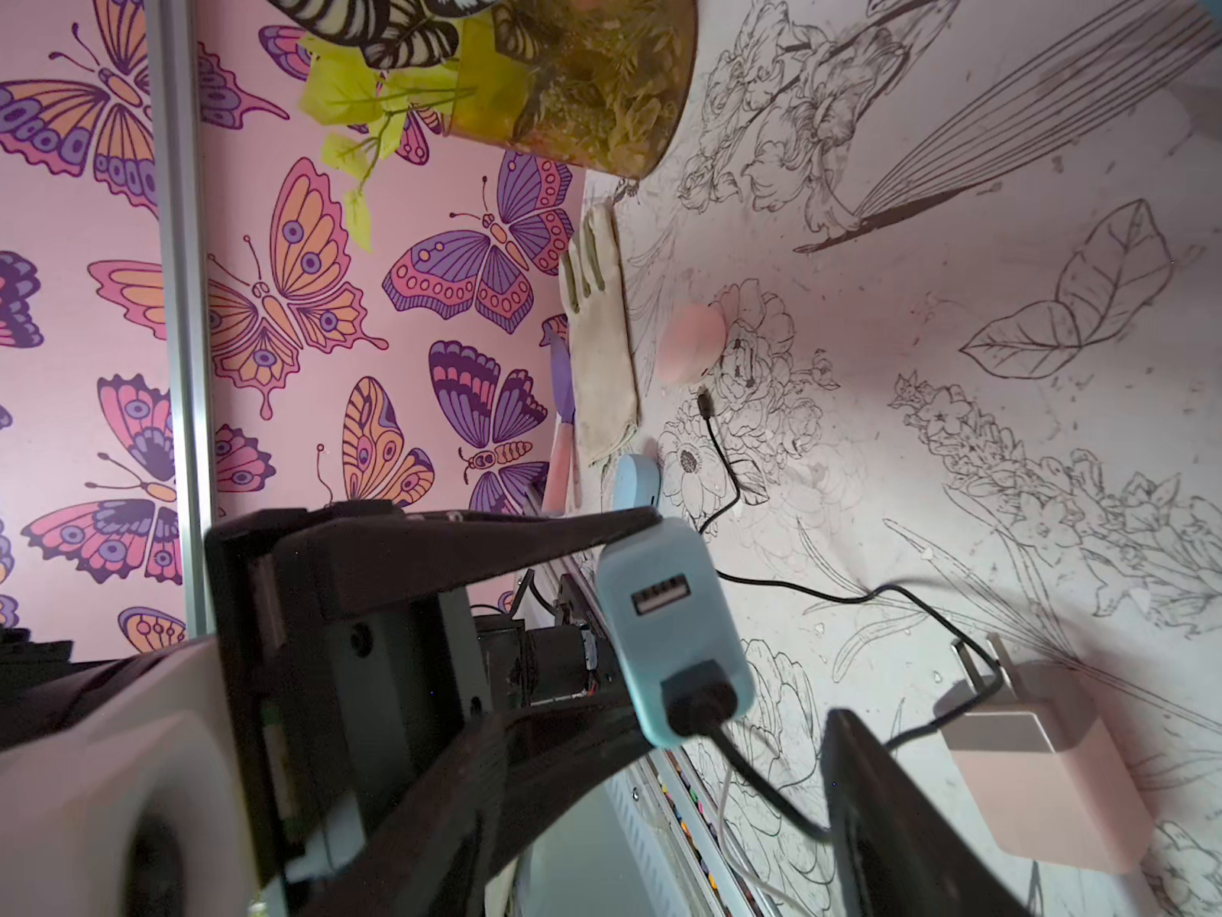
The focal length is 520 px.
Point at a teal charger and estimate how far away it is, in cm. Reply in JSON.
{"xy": [665, 609], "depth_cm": 10.9}
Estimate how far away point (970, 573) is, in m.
0.202
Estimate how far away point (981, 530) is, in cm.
19.9
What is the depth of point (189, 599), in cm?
61.2
